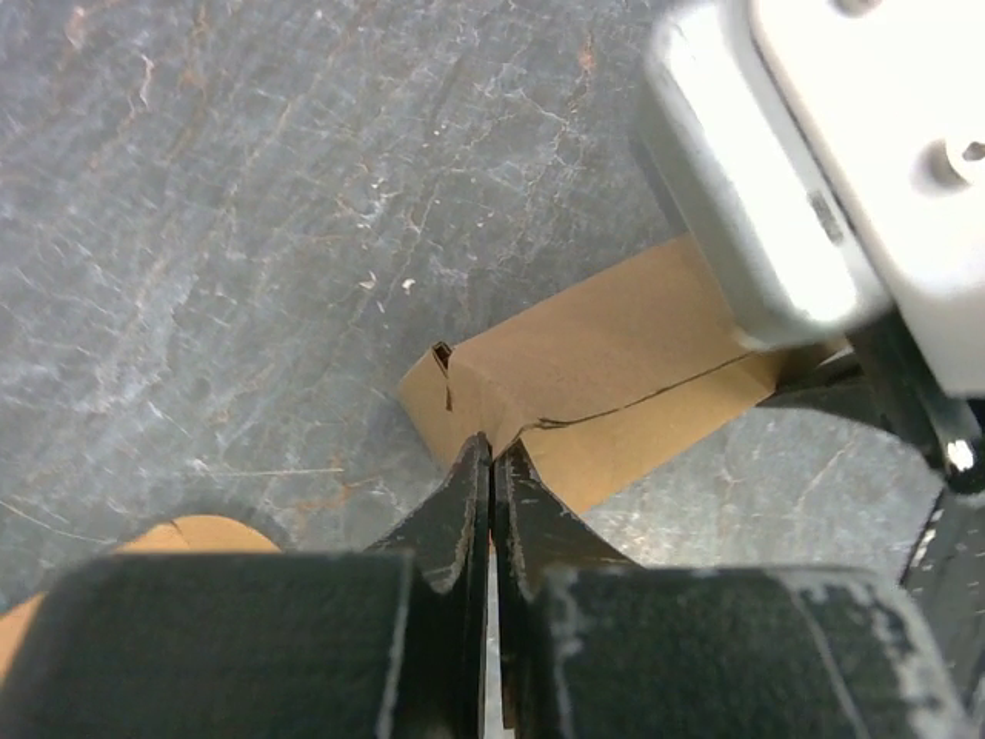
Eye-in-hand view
**Question:** With a tolerance of 0.05 m, is the gripper pointed at the cardboard @ (621,370)? Reply YES or NO.
**Answer:** YES

